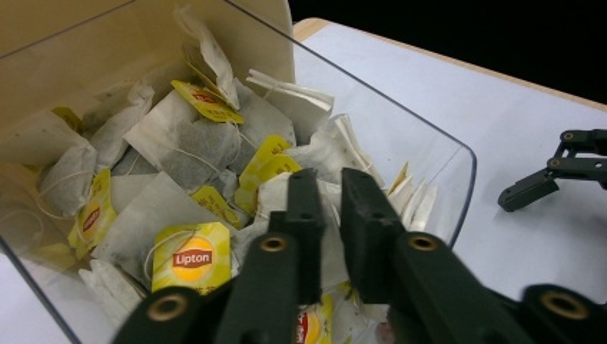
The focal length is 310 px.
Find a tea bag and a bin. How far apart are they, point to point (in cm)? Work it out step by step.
Tea bag: at (186, 144), depth ≈ 13.5 cm
Bin: at (62, 70), depth ≈ 14.1 cm
Offset across the image ≈ 6.9 cm
Depth offset = 14.1 - 13.5 = 0.6 cm
Total distance = √(offset across the image² + depth offset²) = √(6.9² + 0.6²) = 6.9 cm
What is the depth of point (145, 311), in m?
0.05
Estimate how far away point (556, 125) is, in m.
0.32
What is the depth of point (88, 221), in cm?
12.5
